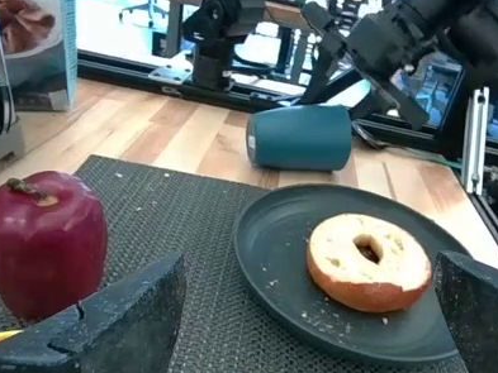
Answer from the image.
If I want to set a napkin beside the bagel on the side away from the red fruit near (x=43, y=234), which side of the bagel is that in the image, left or right?
A: right
B: left
-> A
Of the bagel and the red fruit near (x=43, y=234), is the bagel the one that isn't nearer the camera?
A: no
B: yes
-> B
Would the bagel have to move rightward in the picture to reach its centre?
A: yes
B: no
-> B
As the wrist camera sees it, which direction, left or right, takes the gripper away from contact with the red fruit near (x=43, y=234)?
A: right
B: left
-> A
